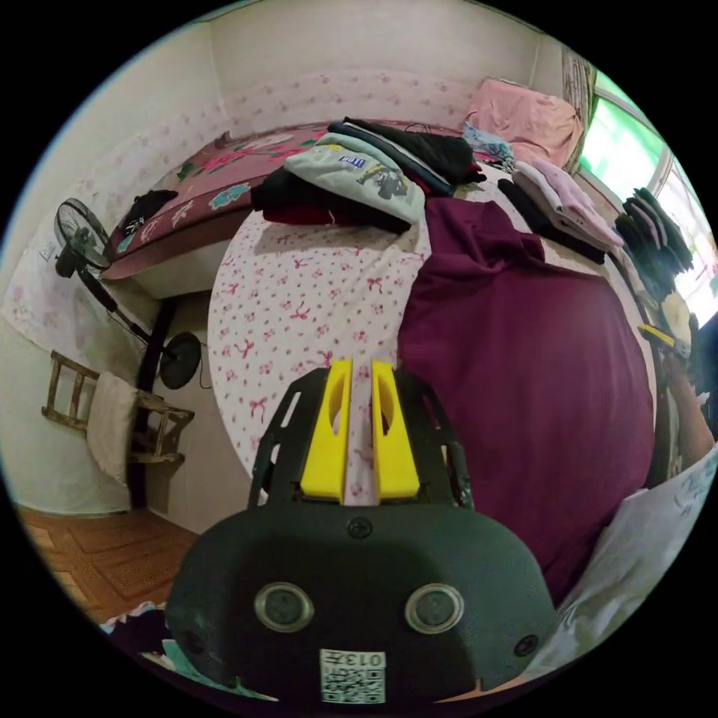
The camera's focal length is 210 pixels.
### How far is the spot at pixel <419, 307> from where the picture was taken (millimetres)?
285 millimetres.

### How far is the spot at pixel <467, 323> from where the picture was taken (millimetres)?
276 millimetres.

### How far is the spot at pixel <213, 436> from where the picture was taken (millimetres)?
1024 millimetres.

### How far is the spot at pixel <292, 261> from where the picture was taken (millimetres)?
335 millimetres.

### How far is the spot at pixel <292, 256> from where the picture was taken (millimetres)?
339 millimetres.

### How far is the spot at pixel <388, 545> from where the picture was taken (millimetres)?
42 millimetres.

